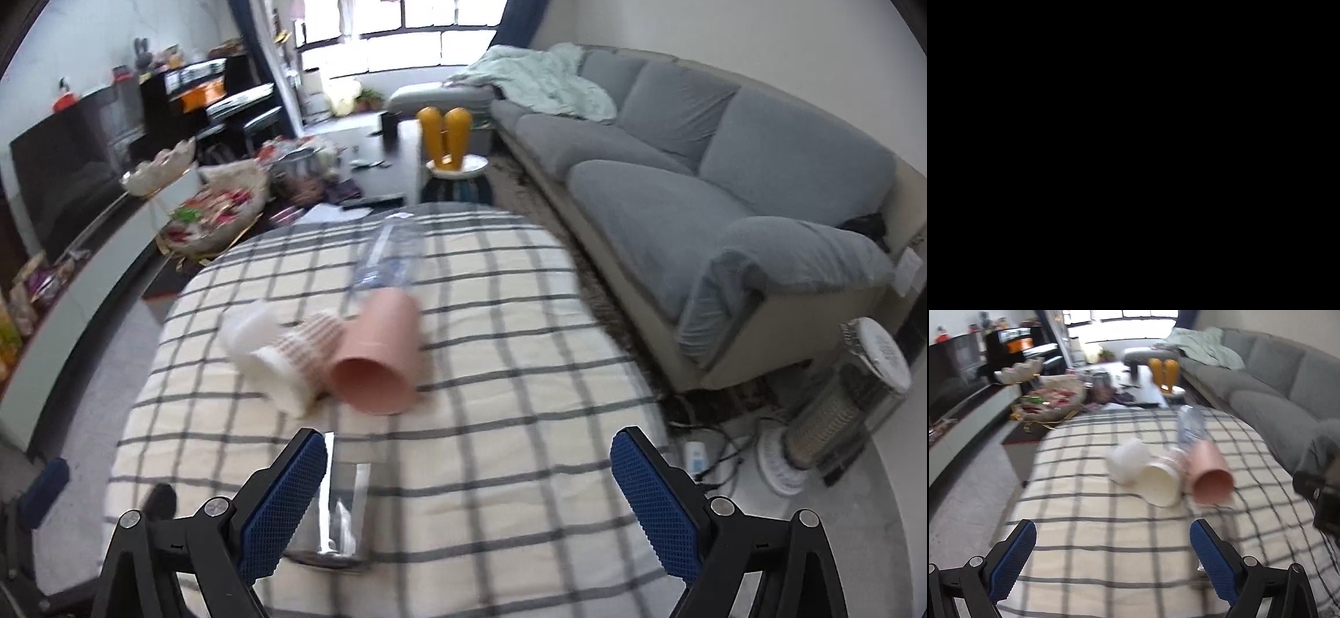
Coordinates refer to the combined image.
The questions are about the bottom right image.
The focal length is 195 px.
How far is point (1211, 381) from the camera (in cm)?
125.2
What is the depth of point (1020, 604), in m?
0.186
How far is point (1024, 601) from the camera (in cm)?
19.0
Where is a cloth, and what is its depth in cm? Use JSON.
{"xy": [1099, 536], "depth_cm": 26.8}
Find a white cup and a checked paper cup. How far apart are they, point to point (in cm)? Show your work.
White cup: at (1126, 458), depth ≈ 31.7 cm
Checked paper cup: at (1162, 481), depth ≈ 27.6 cm
Offset in the image plane ≈ 6.2 cm
Depth offset = 31.7 − 27.6 = 4.1 cm
Total distance = √(offset in the image plane² + depth offset²) = √(6.2² + 4.1²) = 7.4 cm
